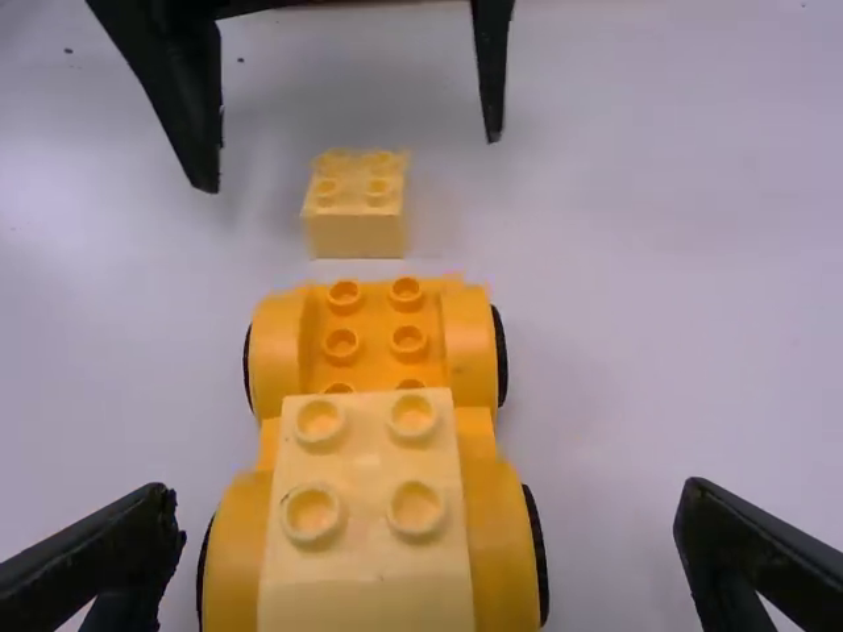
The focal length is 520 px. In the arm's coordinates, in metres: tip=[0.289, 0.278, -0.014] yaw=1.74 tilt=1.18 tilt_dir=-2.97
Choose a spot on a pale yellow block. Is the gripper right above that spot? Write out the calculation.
Pale yellow block: at (366, 556)
Where the gripper would land: (426, 511)
Gap right in the picture ~ -0.009 m
Gap up in the picture ~ -0.012 m
Picture right, in the arm's axes = (cos(yaw), sin(yaw)) = (cos(1.74), sin(1.74)) = (-0.168, 0.986)
Picture up, in the arm's axes = (-sin(yaw), cos(yaw)) = (-0.986, -0.168)
Move = gap right * picture right + gap up * picture up = -0.009 * (-0.168, 0.986) + (-0.012) * (-0.986, -0.168) = (0.013, -0.007) m
Target = tip + move = (0.289, 0.278) + (0.013, -0.007) = (0.302, 0.271) m
Distance to move = sqrt(0.013**2 + (-0.007)**2) = 0.015 m
Lined up (within 0.02 m)? 0.015 < 0.02, so yes
